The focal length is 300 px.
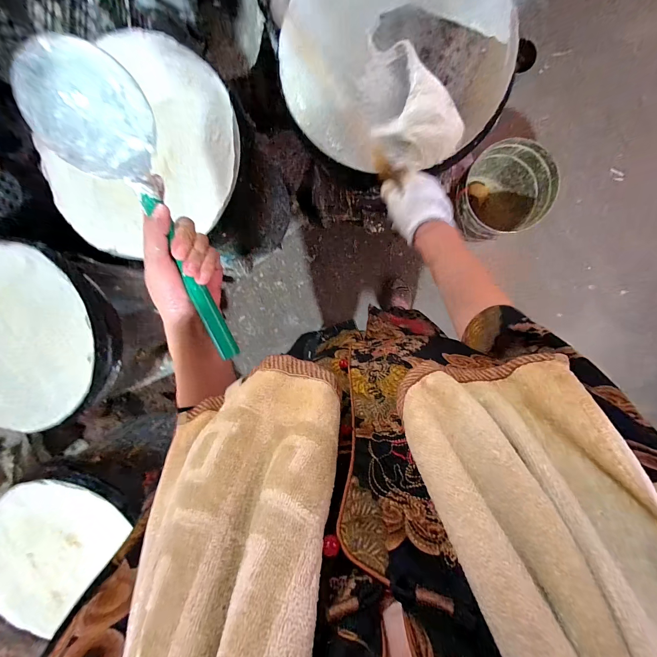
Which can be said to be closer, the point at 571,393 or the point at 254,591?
the point at 254,591

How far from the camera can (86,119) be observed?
1.006 feet

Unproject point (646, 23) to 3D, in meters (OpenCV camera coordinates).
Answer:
(1.294, -1.239, 1.181)

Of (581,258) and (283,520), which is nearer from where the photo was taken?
(283,520)

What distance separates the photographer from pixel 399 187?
1.504 feet

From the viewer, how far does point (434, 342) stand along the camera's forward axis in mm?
506

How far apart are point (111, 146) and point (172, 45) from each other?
0.39 m

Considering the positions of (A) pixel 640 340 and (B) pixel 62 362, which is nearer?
(B) pixel 62 362

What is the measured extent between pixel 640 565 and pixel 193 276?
36.5 centimetres

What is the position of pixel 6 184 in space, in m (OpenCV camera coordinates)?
(-0.881, -0.396, 0.831)

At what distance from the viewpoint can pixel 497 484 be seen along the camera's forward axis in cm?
16.5

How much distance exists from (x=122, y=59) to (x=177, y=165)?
20.8 centimetres

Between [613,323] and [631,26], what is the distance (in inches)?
48.42

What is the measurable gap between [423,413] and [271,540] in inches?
4.51

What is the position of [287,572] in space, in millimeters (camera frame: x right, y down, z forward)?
(-19, 113, 141)

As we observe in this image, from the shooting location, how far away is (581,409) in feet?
0.64

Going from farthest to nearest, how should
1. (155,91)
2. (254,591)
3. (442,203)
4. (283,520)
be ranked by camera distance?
(155,91), (442,203), (283,520), (254,591)

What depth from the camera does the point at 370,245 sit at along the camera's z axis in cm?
139.0

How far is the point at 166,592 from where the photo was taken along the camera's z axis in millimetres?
147

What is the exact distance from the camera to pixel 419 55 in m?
0.49

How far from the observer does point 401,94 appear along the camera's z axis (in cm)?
49.4

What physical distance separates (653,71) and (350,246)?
1.39 metres

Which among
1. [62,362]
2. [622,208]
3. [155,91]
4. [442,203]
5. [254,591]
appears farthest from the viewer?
[622,208]
